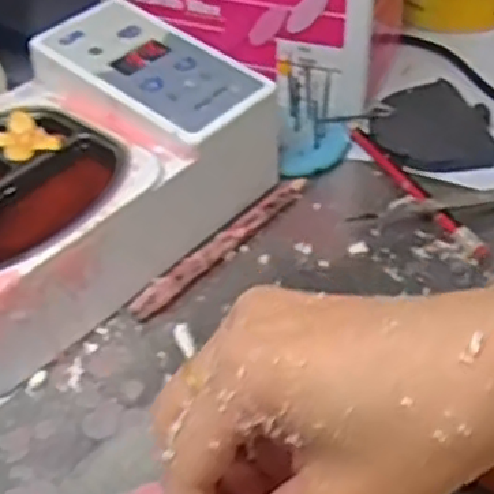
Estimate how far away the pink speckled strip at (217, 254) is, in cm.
39.4
